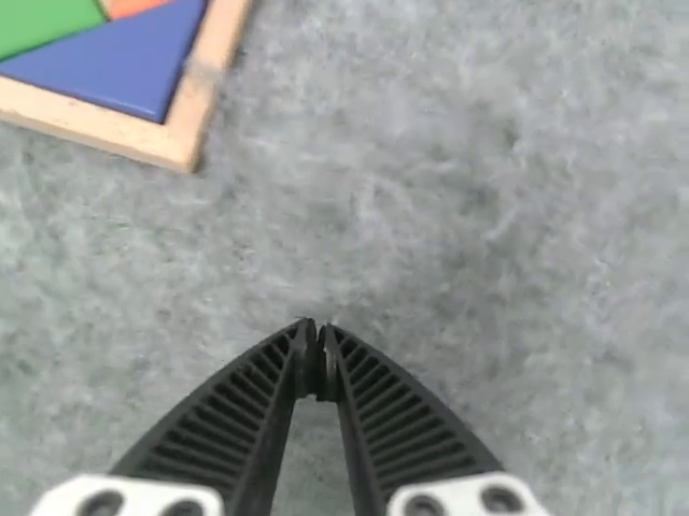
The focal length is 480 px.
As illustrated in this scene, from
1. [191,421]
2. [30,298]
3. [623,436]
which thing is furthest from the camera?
[623,436]

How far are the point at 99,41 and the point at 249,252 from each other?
2.99 inches

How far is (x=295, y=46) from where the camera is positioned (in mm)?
168

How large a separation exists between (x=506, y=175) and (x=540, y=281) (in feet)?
0.129

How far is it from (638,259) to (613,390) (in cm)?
5.0

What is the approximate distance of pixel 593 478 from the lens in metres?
0.159

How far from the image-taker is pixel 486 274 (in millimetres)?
165

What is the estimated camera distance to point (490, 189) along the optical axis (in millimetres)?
172

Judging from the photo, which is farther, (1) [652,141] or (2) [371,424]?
(1) [652,141]

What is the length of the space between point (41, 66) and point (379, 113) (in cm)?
10.3

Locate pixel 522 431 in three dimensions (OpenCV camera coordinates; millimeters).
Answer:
(54, 56, 157)

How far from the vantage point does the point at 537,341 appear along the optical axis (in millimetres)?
164

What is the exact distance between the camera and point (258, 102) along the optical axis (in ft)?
0.528

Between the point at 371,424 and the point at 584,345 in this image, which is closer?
the point at 371,424

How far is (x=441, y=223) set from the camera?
16.5 cm

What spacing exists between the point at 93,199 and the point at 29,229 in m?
0.019

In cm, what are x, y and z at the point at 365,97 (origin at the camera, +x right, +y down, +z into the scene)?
(0.4, -5.6, 17.0)

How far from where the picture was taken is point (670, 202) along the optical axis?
18.9 cm

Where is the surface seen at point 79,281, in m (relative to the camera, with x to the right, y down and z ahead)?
(-0.078, 0.006, 0.138)

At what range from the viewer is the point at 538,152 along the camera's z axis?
0.179 meters

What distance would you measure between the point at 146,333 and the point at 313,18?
0.393 feet

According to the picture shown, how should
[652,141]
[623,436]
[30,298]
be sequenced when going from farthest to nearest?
[652,141]
[623,436]
[30,298]

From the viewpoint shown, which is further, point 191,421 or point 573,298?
point 573,298
